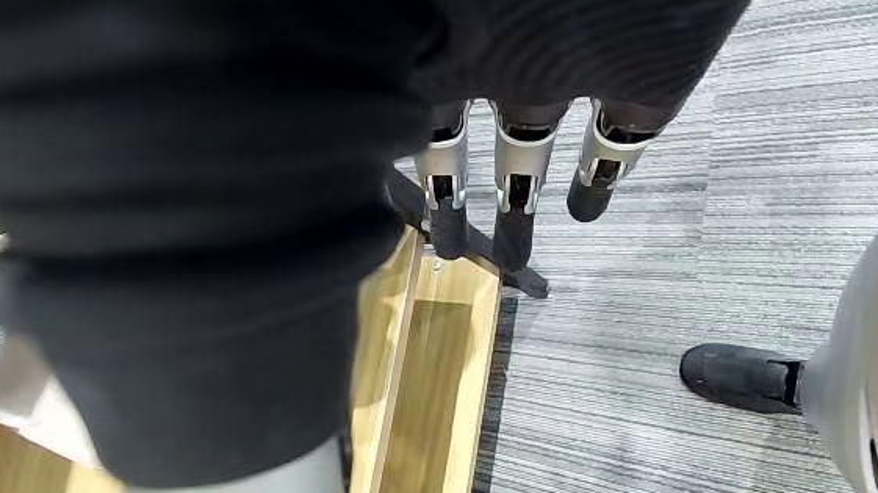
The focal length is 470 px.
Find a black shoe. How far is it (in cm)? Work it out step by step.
Location: (744, 376)
Edges: (737, 408), (746, 347)
Size in pixels = √((746 − 737)² + (408 − 347)²) = 62 px
True size ≈ 6.4 cm
Depth = focal length × true size / size in pixels = 470 × 6.4 / 62 = 48.5 cm
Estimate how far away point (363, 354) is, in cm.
38.9
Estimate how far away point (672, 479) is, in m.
0.517
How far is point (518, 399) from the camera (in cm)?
61.6
